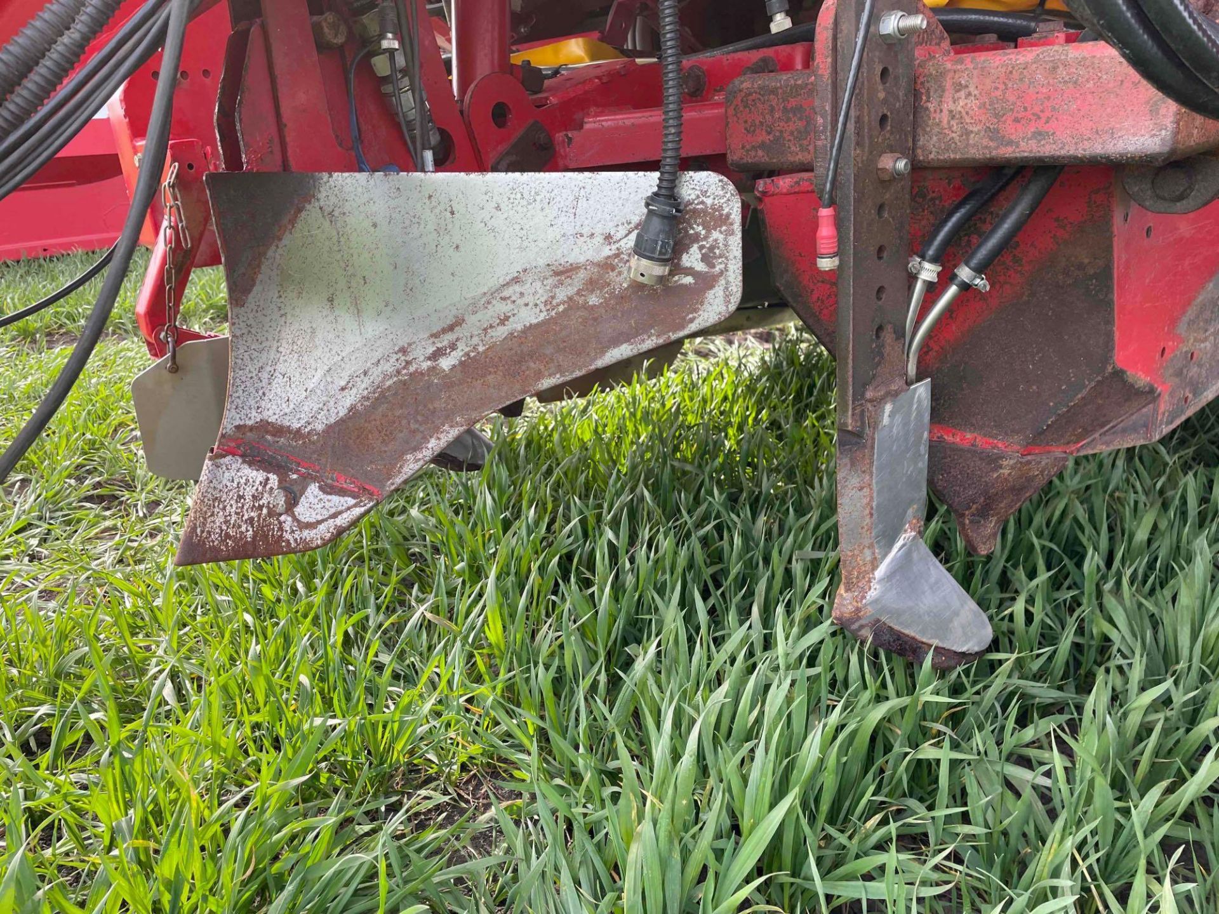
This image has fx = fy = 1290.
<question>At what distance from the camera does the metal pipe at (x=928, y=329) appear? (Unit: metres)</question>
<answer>1.18 m.</answer>
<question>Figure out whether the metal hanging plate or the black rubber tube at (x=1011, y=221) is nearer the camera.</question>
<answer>The black rubber tube.</answer>
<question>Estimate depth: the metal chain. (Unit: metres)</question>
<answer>1.37 m.</answer>
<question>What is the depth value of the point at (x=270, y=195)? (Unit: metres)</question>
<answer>1.32 m.</answer>
